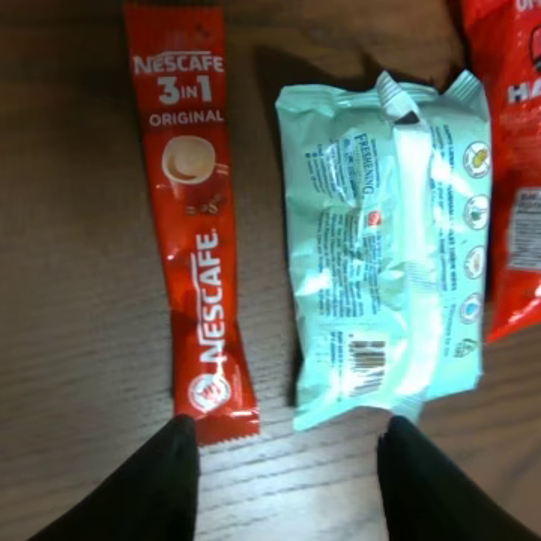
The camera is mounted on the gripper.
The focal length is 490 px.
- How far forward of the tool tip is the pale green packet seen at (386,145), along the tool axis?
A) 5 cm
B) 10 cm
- B)
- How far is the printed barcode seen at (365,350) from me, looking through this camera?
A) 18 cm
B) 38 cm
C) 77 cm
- A)
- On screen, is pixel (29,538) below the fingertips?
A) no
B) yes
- B)
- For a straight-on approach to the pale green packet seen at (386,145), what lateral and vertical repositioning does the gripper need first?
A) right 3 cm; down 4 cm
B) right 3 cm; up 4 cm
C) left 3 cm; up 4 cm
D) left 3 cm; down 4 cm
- B)
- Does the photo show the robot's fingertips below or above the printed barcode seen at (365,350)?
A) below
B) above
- A)
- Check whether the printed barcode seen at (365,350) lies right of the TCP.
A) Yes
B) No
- A)
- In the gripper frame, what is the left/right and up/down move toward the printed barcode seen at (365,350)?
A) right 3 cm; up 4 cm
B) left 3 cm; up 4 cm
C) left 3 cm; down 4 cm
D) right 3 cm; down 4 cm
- D)
